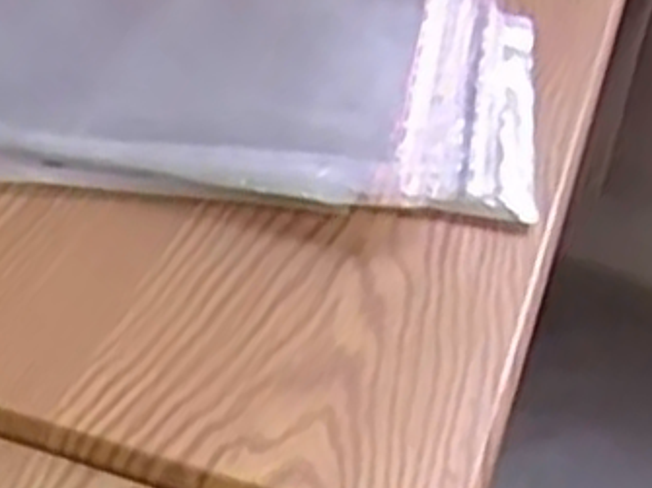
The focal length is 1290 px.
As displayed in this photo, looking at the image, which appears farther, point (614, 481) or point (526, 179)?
point (614, 481)

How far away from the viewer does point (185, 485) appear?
49.1 cm

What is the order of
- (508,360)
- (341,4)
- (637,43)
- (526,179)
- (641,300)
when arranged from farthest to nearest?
1. (641,300)
2. (637,43)
3. (341,4)
4. (526,179)
5. (508,360)

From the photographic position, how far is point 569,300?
1.649 m

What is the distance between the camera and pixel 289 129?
68.6cm

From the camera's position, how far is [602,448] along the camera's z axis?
1568 mm

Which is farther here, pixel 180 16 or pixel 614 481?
pixel 614 481

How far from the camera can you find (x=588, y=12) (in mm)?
856

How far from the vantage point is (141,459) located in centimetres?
49.4

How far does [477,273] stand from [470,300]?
0.021m

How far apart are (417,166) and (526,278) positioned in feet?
0.263

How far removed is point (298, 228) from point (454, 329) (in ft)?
0.326

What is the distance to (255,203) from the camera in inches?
24.99

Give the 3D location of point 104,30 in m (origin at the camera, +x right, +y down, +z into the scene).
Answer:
(-0.125, -0.120, 0.732)

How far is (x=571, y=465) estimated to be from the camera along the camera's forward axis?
1.551 m

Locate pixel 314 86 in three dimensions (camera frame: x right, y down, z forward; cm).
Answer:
(-0.7, -8.5, 71.3)

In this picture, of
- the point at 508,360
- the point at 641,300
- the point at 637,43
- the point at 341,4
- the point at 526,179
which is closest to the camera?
the point at 508,360

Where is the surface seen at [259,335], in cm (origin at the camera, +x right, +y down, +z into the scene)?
(-2.8, 3.9, 55.7)

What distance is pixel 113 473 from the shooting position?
494 mm

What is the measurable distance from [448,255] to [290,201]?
3.15 inches

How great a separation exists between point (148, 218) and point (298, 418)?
0.502ft

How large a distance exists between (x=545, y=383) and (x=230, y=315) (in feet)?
3.895

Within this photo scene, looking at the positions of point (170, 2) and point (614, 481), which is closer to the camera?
point (170, 2)
